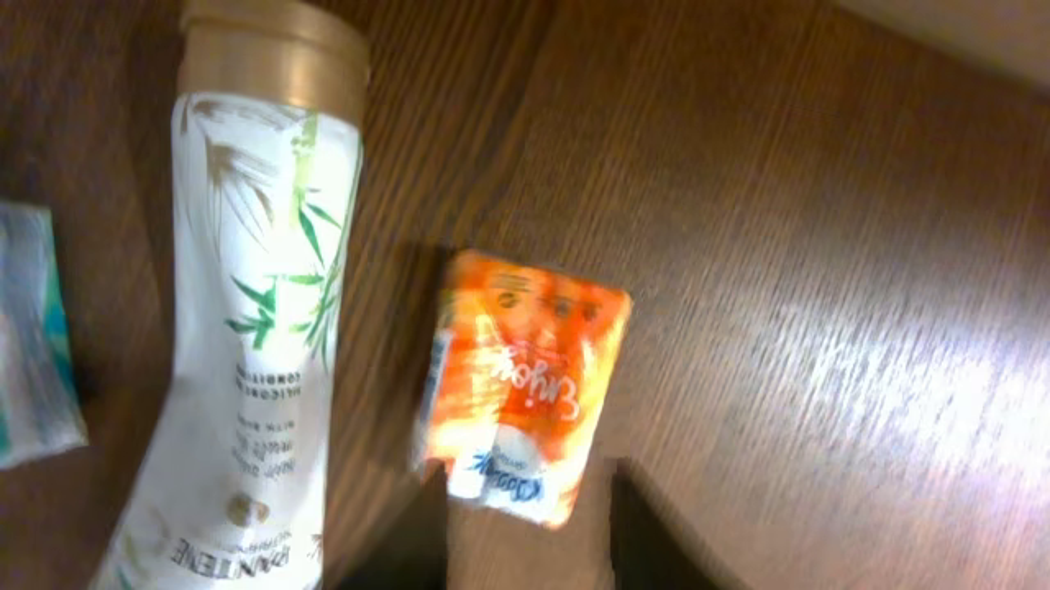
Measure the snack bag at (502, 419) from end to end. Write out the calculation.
Actual size ≈ 7.2 cm
Edges: (478, 503), (545, 271)
Size in pixels = sqrt((545 - 478)^2 + (503 - 271)^2) = 241 px
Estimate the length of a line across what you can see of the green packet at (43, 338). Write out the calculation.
Actual size ≈ 7.7 cm
Edges: (43, 208), (43, 454)
Size in pixels = 454 - 208 = 246 px
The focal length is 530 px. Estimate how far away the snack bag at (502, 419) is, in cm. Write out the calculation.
Distance = focal length * actual size / size in pixels = 530 * 7.2 / 241 = 15.8 cm
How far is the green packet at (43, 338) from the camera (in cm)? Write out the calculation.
Distance = focal length * actual size / size in pixels = 530 * 7.7 / 246 = 16.6 cm
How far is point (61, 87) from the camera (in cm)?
17.1
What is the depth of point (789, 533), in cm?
19.4
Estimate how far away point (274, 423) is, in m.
0.147
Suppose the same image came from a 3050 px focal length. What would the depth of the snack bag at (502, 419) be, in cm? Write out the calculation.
Distance = focal length * actual size / size in pixels = 3050 * 7.2 / 241 = 91.1 cm
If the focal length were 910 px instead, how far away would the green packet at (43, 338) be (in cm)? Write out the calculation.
Distance = focal length * actual size / size in pixels = 910 * 7.7 / 246 = 28.5 cm
